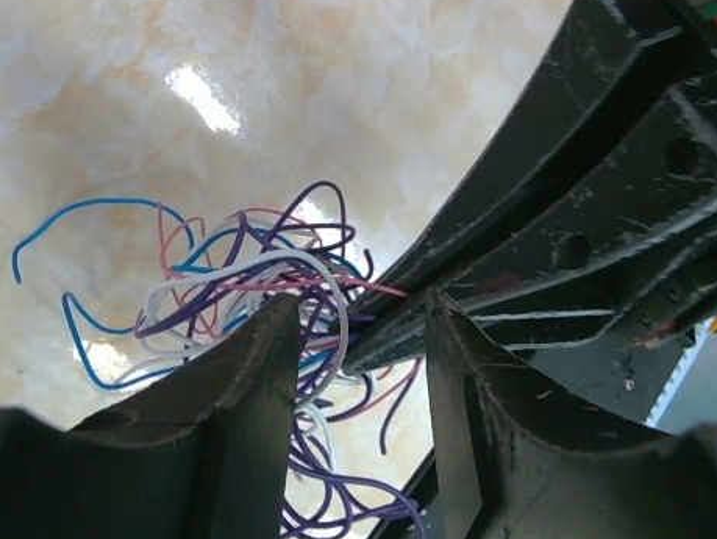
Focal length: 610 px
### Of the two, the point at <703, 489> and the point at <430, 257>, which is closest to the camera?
point at <703, 489>

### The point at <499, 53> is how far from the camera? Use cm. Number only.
35.0

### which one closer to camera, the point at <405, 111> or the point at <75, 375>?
point at <75, 375>

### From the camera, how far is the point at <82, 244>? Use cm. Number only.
25.1

